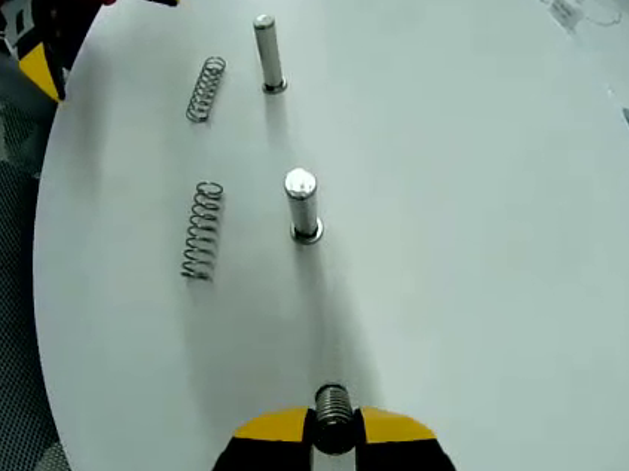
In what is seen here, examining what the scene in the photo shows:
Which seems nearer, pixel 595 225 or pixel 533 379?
pixel 533 379

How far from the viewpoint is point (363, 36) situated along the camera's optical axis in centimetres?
21.1

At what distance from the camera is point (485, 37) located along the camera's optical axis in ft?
0.711

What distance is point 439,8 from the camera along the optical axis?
22.8cm

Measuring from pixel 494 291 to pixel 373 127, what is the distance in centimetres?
12.2

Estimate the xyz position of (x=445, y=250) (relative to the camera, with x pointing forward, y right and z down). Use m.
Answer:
(0.162, 0.072, 0.007)

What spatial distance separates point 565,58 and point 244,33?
328 mm

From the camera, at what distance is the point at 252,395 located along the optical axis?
5.62 inches

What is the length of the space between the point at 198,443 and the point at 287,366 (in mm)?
70

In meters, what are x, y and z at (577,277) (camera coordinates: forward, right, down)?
(0.155, 0.176, 0.024)

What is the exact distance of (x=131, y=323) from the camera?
0.154m

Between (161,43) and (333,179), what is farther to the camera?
(161,43)

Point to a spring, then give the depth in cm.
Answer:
[332, 410], 10.9 cm

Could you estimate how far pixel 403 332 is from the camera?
5.91 inches

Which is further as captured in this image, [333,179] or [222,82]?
[222,82]

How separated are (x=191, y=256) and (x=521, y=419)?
21.6 cm

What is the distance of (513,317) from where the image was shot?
0.150 metres

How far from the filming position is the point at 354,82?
0.642 feet
